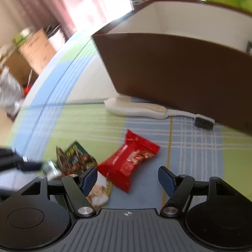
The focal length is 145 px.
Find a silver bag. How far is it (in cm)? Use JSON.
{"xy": [7, 91], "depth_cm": 76.0}
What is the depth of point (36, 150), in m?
0.251
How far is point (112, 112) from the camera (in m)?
0.235
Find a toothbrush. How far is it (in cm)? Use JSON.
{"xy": [147, 109], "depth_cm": 21.2}
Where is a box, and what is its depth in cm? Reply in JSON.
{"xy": [186, 78], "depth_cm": 14.7}
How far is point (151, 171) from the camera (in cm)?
18.0
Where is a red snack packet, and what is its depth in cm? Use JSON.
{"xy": [129, 164], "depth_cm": 16.5}
